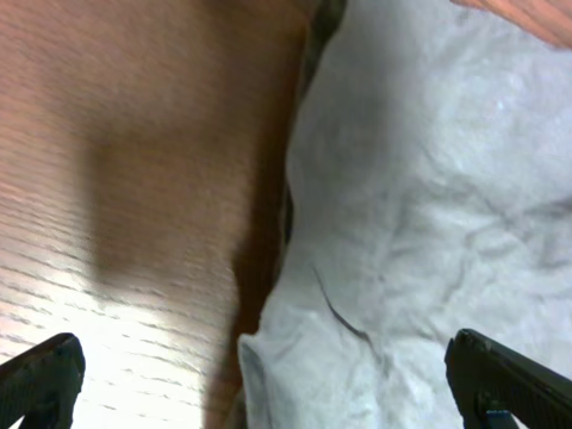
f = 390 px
What would it take, sideways and vertically, for the arm to point at the cloth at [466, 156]? Use cm. A rough figure will do. Return JSON. Positive means left and down. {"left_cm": -10, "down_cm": -1}
if the hand moves 6 cm straight ahead, does it still fall short of the cloth
Return JSON. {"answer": true}
